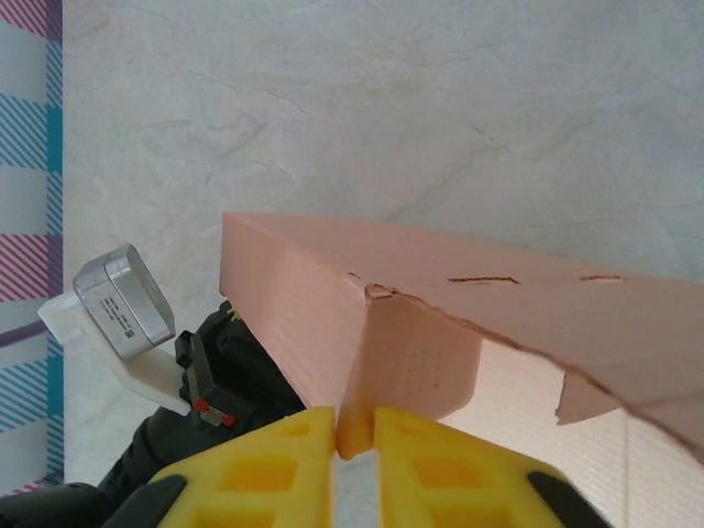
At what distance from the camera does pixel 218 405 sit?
183 millimetres

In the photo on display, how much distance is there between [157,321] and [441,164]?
222mm

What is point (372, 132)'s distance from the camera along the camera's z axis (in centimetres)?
34.1

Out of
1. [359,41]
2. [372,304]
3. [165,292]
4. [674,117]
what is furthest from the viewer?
[165,292]

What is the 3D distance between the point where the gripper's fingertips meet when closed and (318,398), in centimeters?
1.5

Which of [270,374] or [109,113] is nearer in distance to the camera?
[270,374]

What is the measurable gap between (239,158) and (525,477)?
38.9cm

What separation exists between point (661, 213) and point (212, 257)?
0.36 m

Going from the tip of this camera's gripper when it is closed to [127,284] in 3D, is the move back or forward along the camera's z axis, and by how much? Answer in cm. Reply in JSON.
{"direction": "forward", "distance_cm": 8.7}

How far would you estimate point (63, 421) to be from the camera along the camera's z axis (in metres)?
0.62

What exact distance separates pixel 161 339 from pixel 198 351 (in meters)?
0.03

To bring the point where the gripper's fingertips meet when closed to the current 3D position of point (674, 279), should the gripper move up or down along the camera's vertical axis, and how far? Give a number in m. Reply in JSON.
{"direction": "up", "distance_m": 0.027}

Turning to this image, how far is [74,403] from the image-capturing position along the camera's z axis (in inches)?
21.82

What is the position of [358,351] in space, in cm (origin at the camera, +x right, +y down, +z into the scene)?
(0.2, 1.8, 8.9)

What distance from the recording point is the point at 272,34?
382 millimetres

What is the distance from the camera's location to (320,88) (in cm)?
36.1

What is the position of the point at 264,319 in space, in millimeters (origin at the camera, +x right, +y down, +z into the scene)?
(-29, 19, 150)

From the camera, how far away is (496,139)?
29.7 centimetres

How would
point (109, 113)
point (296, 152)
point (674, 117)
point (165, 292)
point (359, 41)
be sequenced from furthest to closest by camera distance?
1. point (109, 113)
2. point (165, 292)
3. point (296, 152)
4. point (359, 41)
5. point (674, 117)

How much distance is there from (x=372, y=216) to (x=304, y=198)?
6.7 centimetres

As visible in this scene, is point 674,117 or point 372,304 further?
point 674,117

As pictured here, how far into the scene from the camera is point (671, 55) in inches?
9.81

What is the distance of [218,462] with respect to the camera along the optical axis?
2.66 inches

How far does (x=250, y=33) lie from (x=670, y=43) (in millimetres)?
322

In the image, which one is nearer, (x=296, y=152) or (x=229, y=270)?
(x=229, y=270)

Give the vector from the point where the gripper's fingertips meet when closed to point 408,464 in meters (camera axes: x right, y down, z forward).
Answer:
(0.008, -0.004, -0.026)

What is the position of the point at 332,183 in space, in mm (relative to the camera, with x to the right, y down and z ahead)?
(-12, -68, 359)
